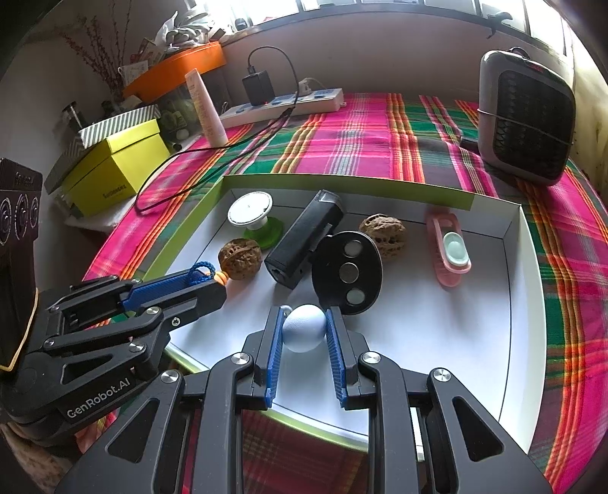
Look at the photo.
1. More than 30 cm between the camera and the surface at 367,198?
No
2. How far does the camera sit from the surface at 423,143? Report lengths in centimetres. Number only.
21.8
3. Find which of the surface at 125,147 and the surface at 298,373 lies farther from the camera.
surface at 125,147
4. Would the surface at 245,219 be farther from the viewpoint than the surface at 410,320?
Yes
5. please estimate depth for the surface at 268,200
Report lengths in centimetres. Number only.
15.8
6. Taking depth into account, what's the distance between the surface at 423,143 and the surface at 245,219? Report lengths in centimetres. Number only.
21.3
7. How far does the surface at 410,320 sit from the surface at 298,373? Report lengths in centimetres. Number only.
6.9
